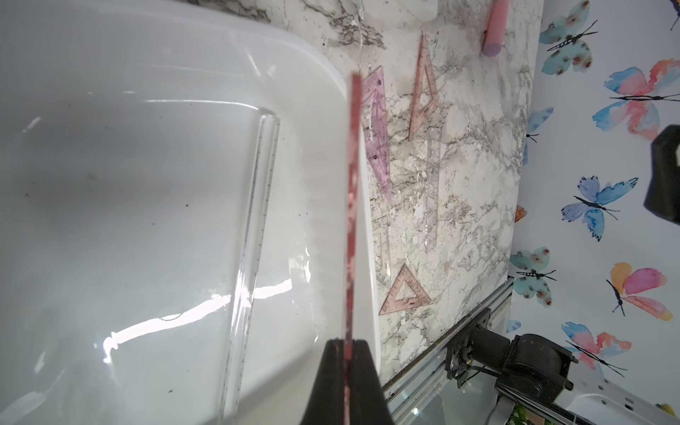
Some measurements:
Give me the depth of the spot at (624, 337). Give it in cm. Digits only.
54.4
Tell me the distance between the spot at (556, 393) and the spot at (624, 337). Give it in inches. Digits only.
14.9
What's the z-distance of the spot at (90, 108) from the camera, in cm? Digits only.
10.8
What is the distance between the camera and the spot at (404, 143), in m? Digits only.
0.279
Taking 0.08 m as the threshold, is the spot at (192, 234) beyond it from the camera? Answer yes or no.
yes
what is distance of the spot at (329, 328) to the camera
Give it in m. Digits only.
0.227
